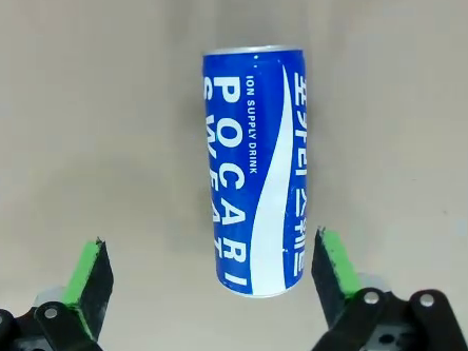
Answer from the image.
- I want to know how far the blue can is from the camera. (in centimetres) Round it. Number only.
= 17
- Before I do anything, I need to know how wide the blue can is. (in centimetres) Round it. Number only.
= 5
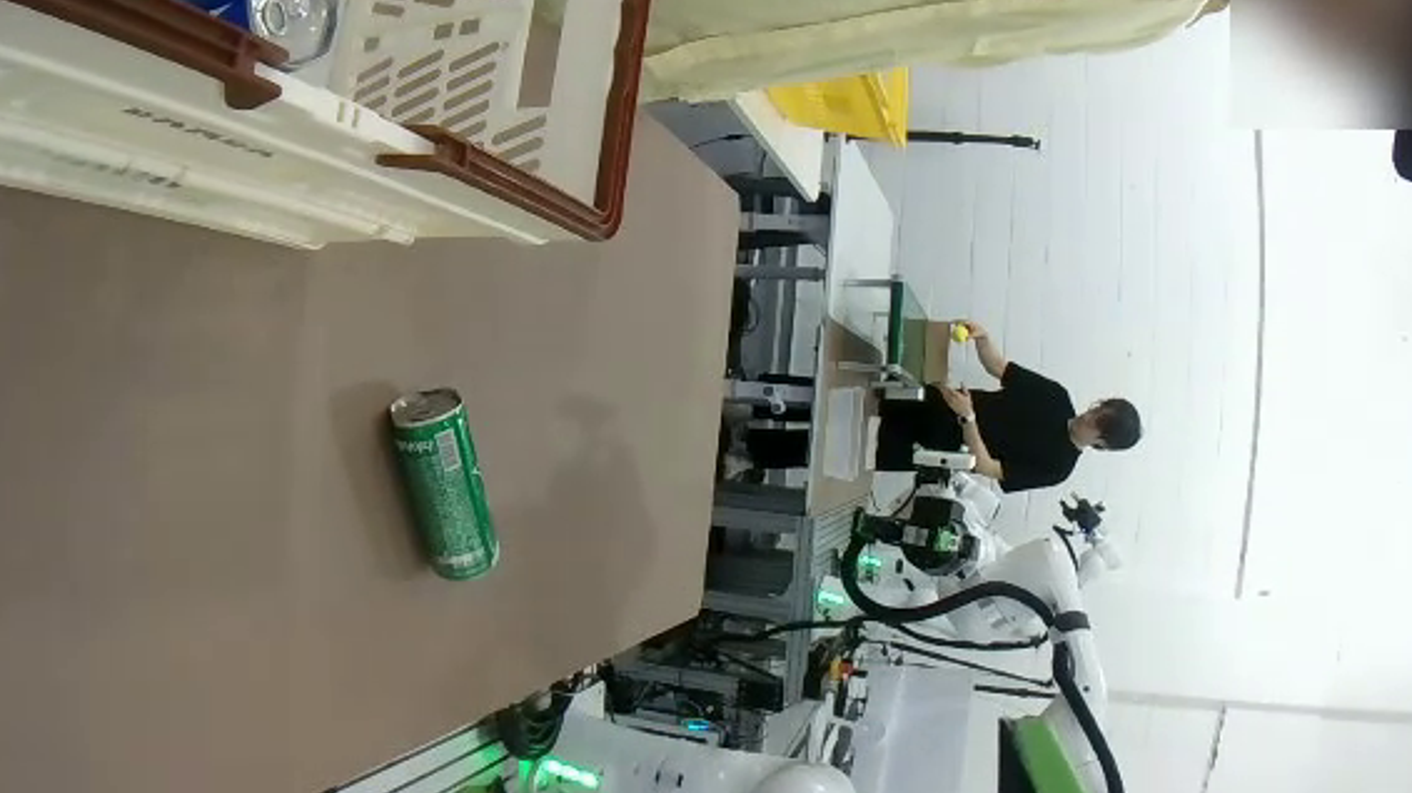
- I want to know how far the green can at (432, 432) is from the camera. (in centimetres) Round it. Number only.
= 57
- Before I do anything, I need to know how wide the green can at (432, 432) is. (in centimetres) Round it. Number only.
= 5
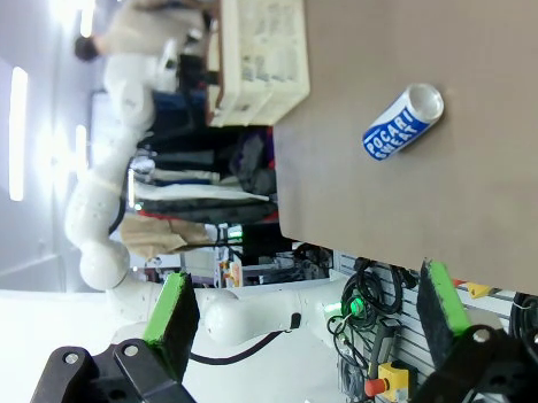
- I want to know how far the can is from the camera. (in centimetres) Round it. Number only.
= 49
- Before I do anything, I need to know how wide the can is. (in centimetres) Round it. Number only.
= 5
